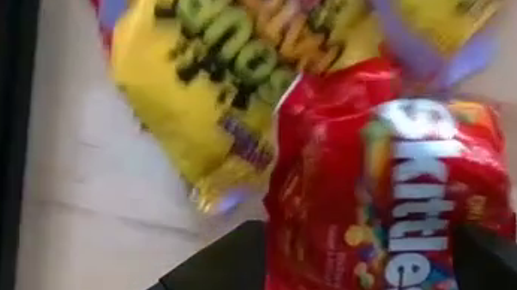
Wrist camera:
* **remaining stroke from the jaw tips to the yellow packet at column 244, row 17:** 0.5 cm
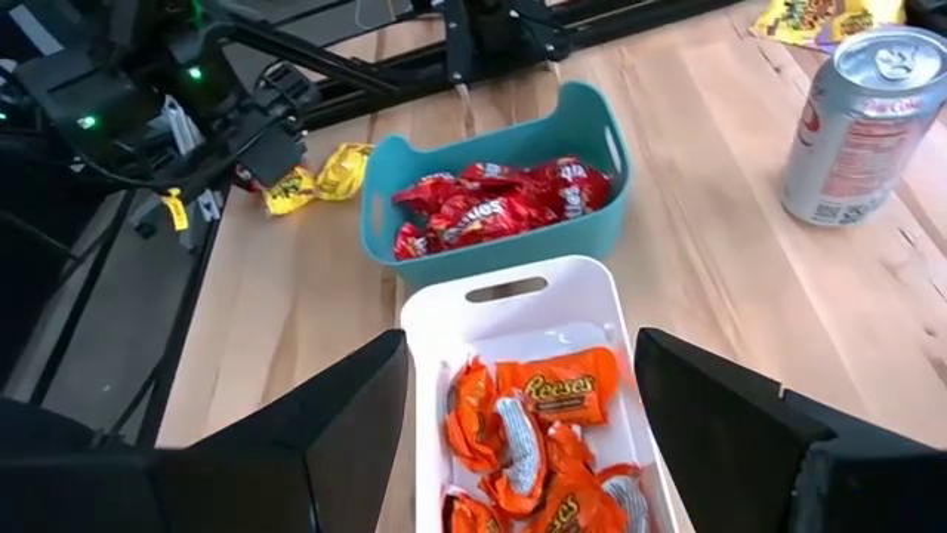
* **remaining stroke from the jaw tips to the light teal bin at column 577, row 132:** 33.9 cm
